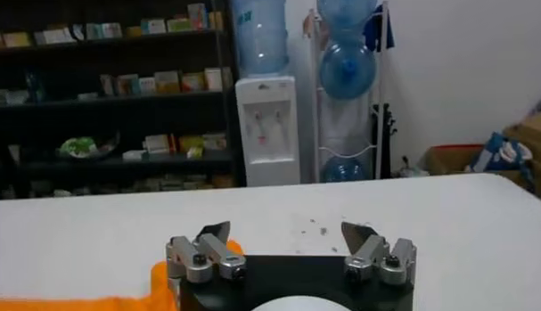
Query: Now find how far the tabletop near [448, 216] is from point [44, 252]. Use m.
Result: Approximately 0.60 m.
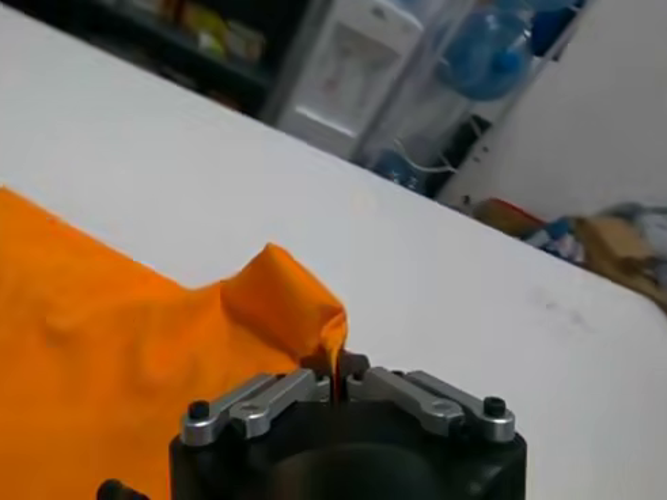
Query: Now find how far point [35, 330] is from point [484, 245]. Use m.
Result: Approximately 0.57 m.
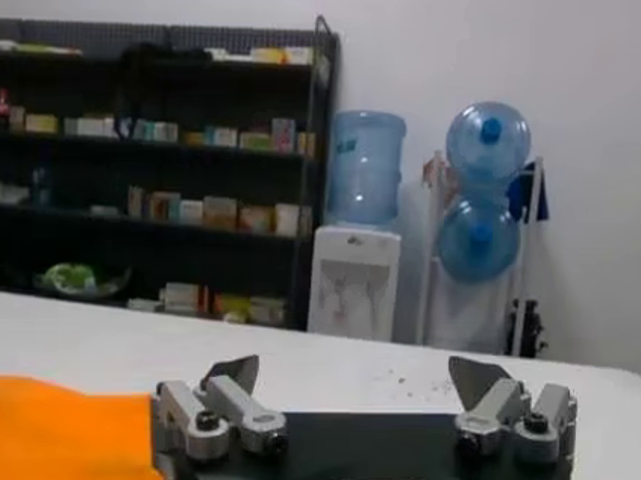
Query: Now find how far point [232, 15] is from point [322, 21]. Use m.
Result: Approximately 0.38 m.
